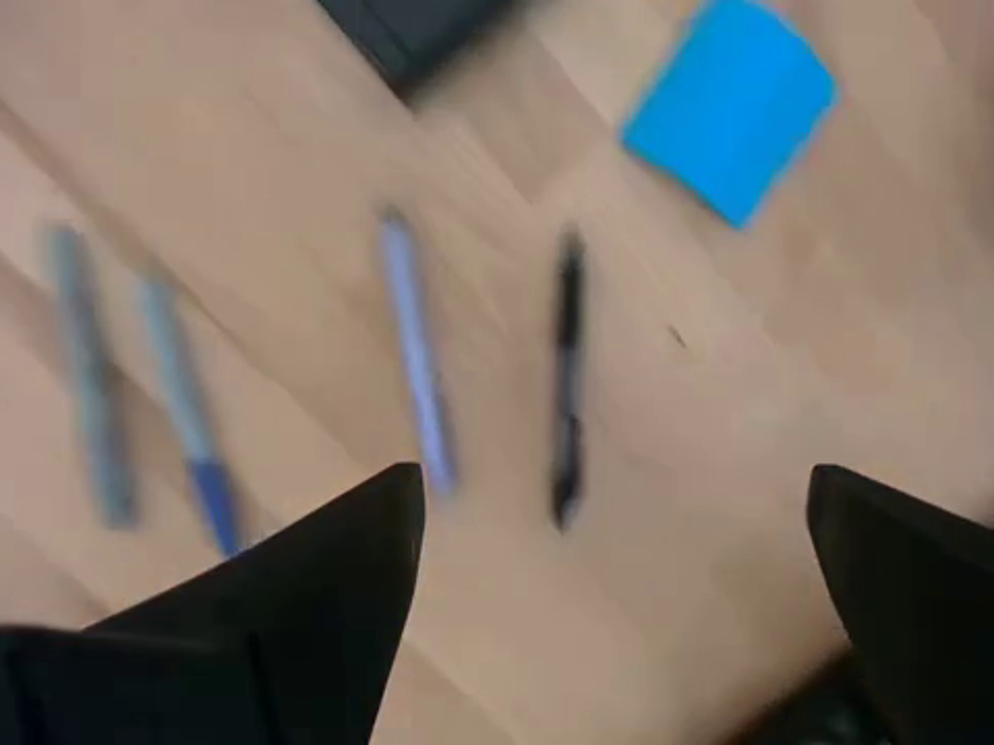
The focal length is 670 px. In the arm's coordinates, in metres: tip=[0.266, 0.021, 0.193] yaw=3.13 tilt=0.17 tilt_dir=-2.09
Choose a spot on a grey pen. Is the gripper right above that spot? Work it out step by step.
Grey pen: at (69, 261)
Where the gripper would land: (535, 322)
Gap right in the picture ~ -0.200 m
Gap up in the picture ~ 0.029 m
Picture right, in the arm's axes = (cos(yaw), sin(yaw)) = (cos(3.13), sin(3.13)) = (-1.000, 0.012)
Picture up, in the arm's axes = (-sin(yaw), cos(yaw)) = (-0.012, -1.000)
Move = gap right * picture right + gap up * picture up = -0.200 * (-1.000, 0.012) + 0.029 * (-0.012, -1.000) = (0.200, -0.031) m
Goal = tip + move = (0.266, 0.021) + (0.200, -0.031) = (0.466, -0.010) m
Distance to move = sqrt(0.200**2 + (-0.031)**2) = 0.202 m
Lined up (within 0.02 m)? 0.202 >= 0.02, so no
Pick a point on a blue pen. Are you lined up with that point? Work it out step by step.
Blue pen: at (210, 477)
Where the gripper would land: (535, 322)
Gap right in the picture ~ -0.149 m
Gap up in the picture ~ -0.069 m
Picture right, in the arm's axes = (cos(yaw), sin(yaw)) = (cos(3.13), sin(3.13)) = (-1.000, 0.012)
Picture up, in the arm's axes = (-sin(yaw), cos(yaw)) = (-0.012, -1.000)
Move = gap right * picture right + gap up * picture up = -0.149 * (-1.000, 0.012) + (-0.069) * (-0.012, -1.000) = (0.150, 0.067) m
Goal = tip + move = (0.266, 0.021) + (0.150, 0.067) = (0.416, 0.088) m
Distance to move = sqrt(0.150**2 + 0.067**2) = 0.164 m
Lined up (within 0.02 m)? 0.164 >= 0.02, so no
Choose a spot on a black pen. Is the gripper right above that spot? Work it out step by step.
Black pen: at (570, 270)
Where the gripper would land: (535, 322)
Gap right in the picture ~ 0.016 m
Gap up in the picture ~ 0.024 m
Picture right, in the arm's axes = (cos(yaw), sin(yaw)) = (cos(3.13), sin(3.13)) = (-1.000, 0.012)
Picture up, in the arm's axes = (-sin(yaw), cos(yaw)) = (-0.012, -1.000)
Move = gap right * picture right + gap up * picture up = 0.016 * (-1.000, 0.012) + 0.024 * (-0.012, -1.000) = (-0.016, -0.024) m
Goal = tip + move = (0.266, 0.021) + (-0.016, -0.024) = (0.250, -0.003) m
Distance to move = sqrt((-0.016)**2 + (-0.024)**2) = 0.029 m
Lined up (within 0.02 m)? 0.029 >= 0.02, so no
